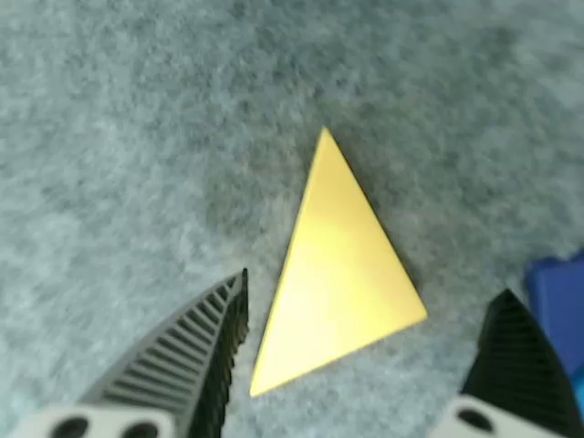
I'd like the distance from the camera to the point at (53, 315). 15.1 cm
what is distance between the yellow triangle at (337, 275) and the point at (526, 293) 6.6 cm
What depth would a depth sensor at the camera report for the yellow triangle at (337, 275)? 14.2 cm
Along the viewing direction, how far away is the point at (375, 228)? 13.7 cm
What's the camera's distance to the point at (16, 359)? 15.9 cm
